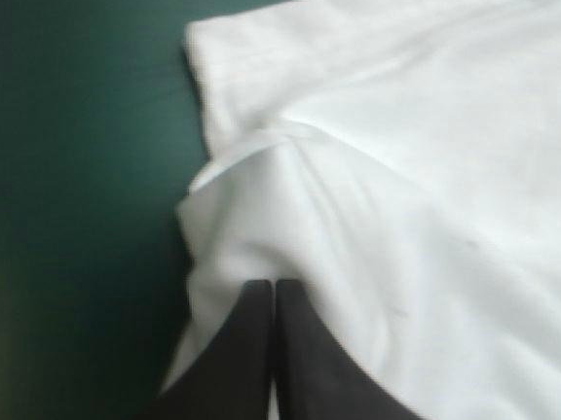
As seen in the photo, which lies farther from the camera: the point at (535, 228) or the point at (340, 416)?
Answer: the point at (535, 228)
Give me the direct distance from the point at (192, 219) to the point at (535, 228).
Answer: 131 mm
Judge whether the point at (22, 287) lies more than 87 mm away from the camera. Reply YES or NO.
Answer: YES
Give an estimate of the distance between the point at (22, 287) and the point at (84, 251).
Answer: 21 mm
Need depth of the point at (192, 219) from the camera.
Answer: 161 mm
